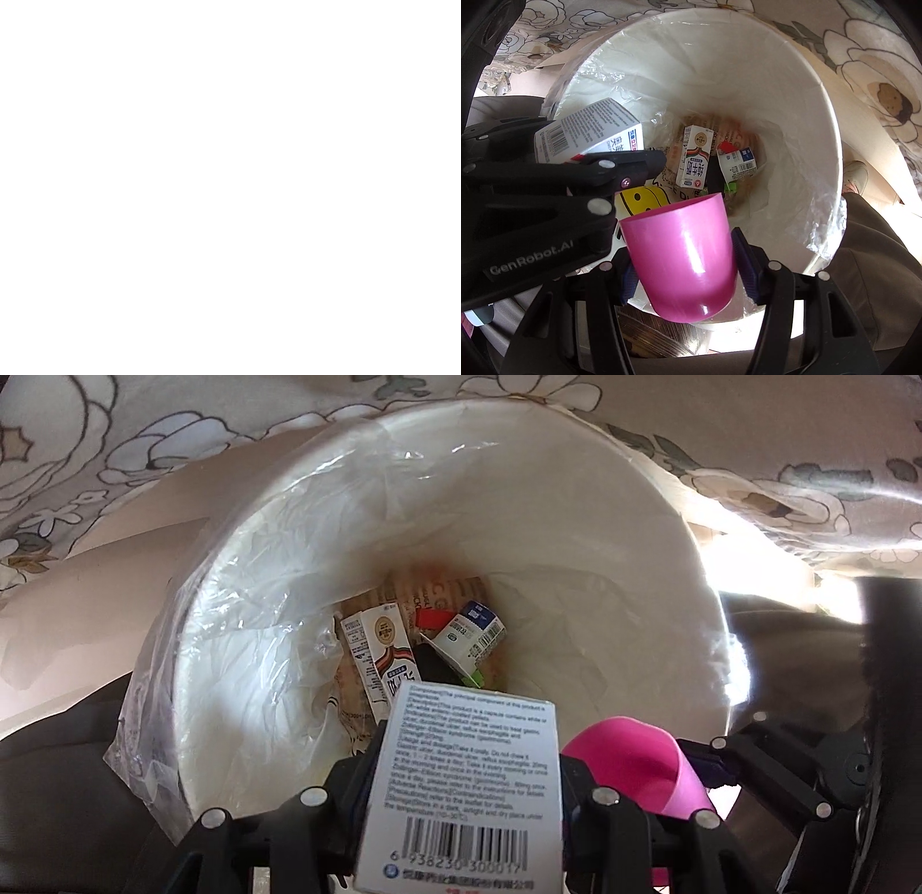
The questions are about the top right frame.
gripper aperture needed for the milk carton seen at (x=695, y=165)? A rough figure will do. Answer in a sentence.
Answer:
The physical width of the milk carton seen at (x=695, y=165) comes out to 53 millimeters.
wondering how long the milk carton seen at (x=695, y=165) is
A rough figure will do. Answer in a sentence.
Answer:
The length of the milk carton seen at (x=695, y=165) is about 117 millimeters.
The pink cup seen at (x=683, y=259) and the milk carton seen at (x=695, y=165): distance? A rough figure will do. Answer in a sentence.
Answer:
Measured point to point, the pink cup seen at (x=683, y=259) and the milk carton seen at (x=695, y=165) are 265 millimeters apart.
